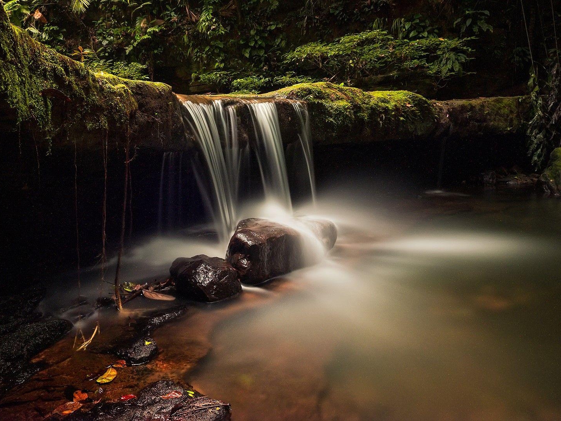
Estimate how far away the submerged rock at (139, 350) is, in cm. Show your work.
Edge pixels: (120, 358), (155, 340)
Physical size ≈ 27.9 cm
Size in the image = √((155 − 120)² + (358 − 340)²) = 39 px
Focal length ≈ 380 px
Distance = focal length × physical size / size in the image = 380 × 27.9 / 39 = 271.8 cm
